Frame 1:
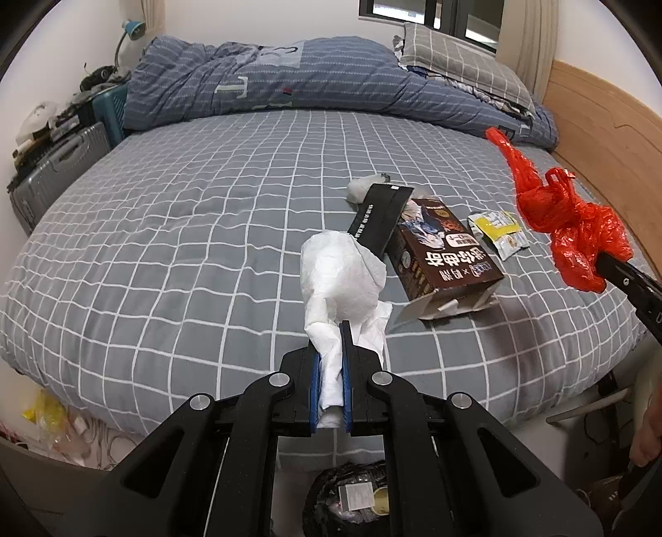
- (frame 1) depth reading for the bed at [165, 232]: 12.1 inches
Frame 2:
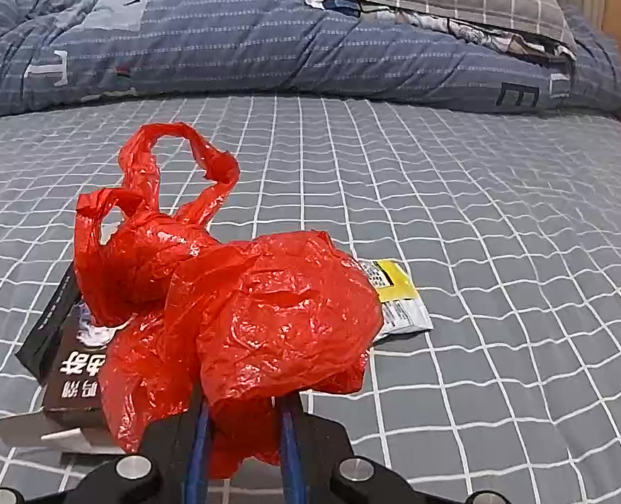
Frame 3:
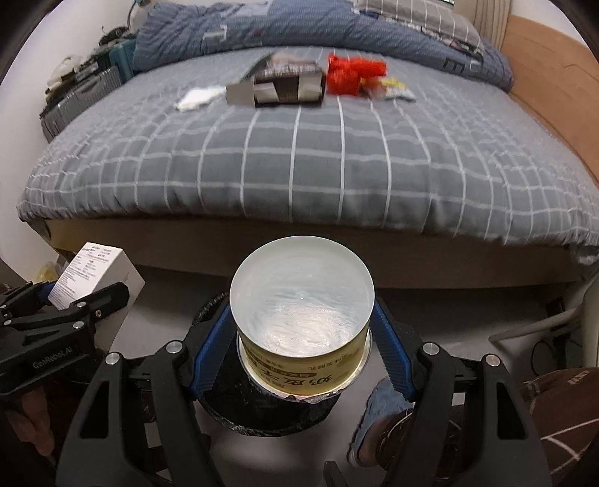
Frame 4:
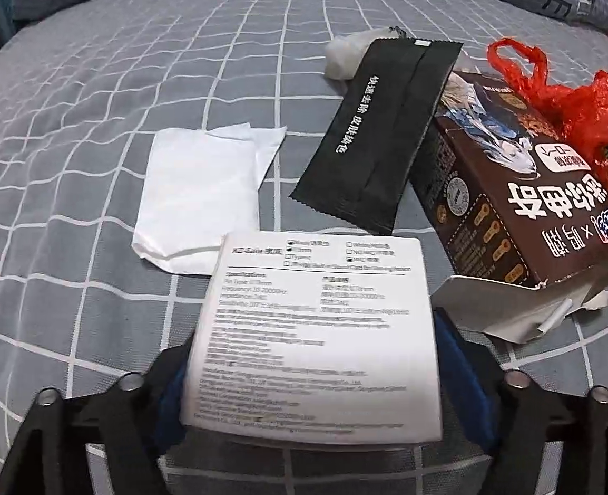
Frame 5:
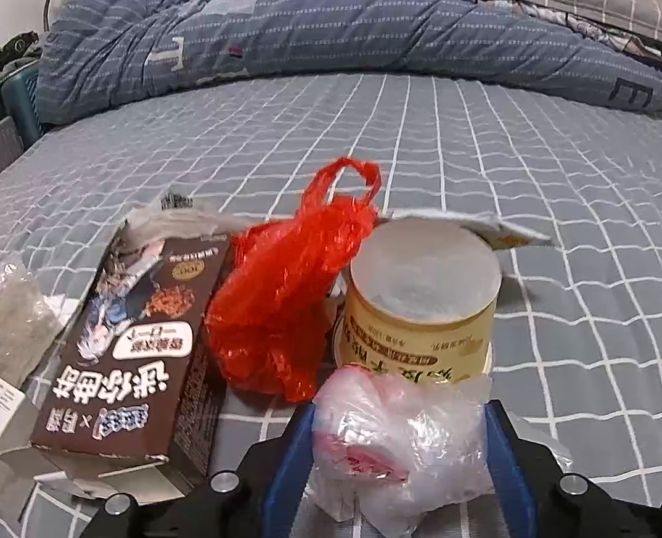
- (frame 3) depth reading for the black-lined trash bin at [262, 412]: 13.0 inches
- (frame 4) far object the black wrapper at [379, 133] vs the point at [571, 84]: the point at [571, 84]
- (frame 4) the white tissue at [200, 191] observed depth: 6.4 inches
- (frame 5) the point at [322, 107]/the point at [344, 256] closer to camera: the point at [344, 256]
